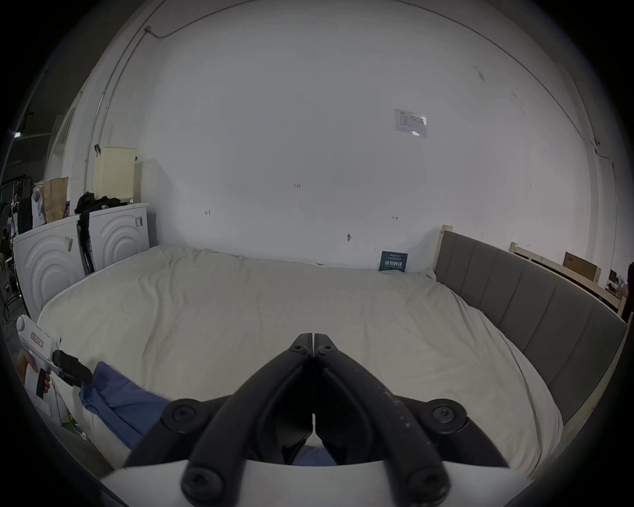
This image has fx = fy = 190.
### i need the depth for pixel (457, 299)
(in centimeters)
67.4

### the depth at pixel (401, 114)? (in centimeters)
88.2

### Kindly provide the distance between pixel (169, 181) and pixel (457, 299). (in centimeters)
202.6

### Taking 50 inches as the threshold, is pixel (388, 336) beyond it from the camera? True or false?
false

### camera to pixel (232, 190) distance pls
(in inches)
43.7

